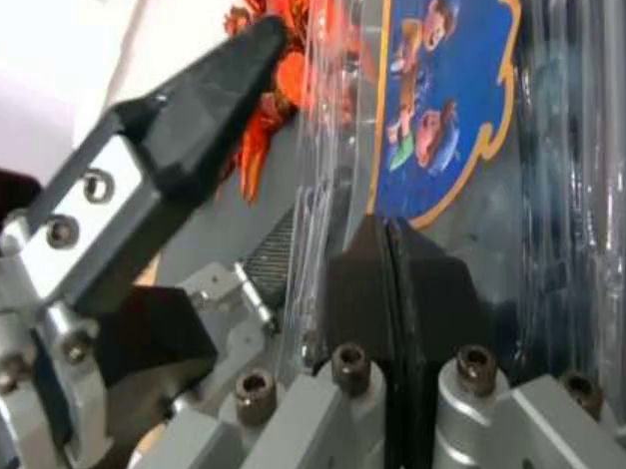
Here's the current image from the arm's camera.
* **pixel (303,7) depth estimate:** 25 cm.
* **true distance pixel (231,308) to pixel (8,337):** 10 cm.
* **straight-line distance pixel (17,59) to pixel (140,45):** 69 cm.
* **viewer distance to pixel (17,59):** 88 cm.
